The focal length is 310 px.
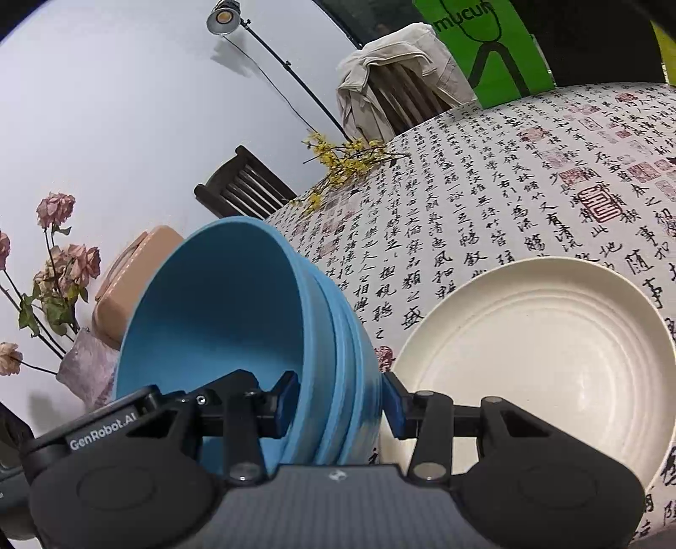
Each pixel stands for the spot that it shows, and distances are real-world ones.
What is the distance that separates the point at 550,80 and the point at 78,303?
1179mm

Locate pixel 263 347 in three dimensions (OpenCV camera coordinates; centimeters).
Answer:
(-4.5, 2.5, 18.3)

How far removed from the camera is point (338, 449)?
0.094 m

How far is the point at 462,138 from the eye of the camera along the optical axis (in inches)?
19.44

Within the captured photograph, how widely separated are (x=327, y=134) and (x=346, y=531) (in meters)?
2.048

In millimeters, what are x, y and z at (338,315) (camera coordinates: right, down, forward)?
(0, 4, 113)

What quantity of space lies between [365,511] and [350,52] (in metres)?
2.151

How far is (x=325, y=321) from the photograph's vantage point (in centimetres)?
10.6

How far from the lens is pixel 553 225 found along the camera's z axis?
0.257m

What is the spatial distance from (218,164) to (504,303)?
1.285 meters

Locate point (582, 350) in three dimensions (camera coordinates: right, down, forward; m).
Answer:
(0.161, 0.030, 0.161)

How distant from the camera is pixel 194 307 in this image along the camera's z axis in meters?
0.174

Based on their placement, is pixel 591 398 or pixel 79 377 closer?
pixel 591 398

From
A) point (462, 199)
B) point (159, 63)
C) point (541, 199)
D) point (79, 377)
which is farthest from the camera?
point (159, 63)

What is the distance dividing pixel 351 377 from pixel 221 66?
2024 mm

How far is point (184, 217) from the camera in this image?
0.970 meters

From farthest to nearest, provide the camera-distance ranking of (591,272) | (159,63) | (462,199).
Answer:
1. (159,63)
2. (462,199)
3. (591,272)

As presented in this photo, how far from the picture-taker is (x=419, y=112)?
115.3 centimetres

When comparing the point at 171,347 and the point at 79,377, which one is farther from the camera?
the point at 79,377

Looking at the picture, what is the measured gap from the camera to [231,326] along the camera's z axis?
0.183 metres

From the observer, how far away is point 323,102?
1.608 m

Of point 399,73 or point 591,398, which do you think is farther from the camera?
point 399,73

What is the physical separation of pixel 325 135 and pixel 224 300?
1.916 m
